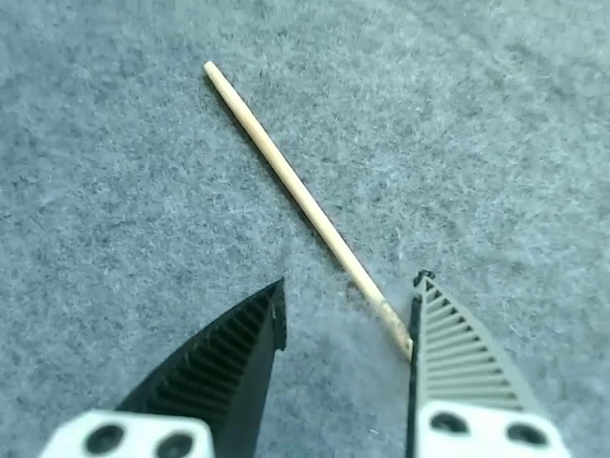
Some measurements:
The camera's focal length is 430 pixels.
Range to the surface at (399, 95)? The surface at (399, 95) sits about 0.159 m away.
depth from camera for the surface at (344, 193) It's 0.158 m away.
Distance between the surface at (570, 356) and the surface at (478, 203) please Around 0.062 m.
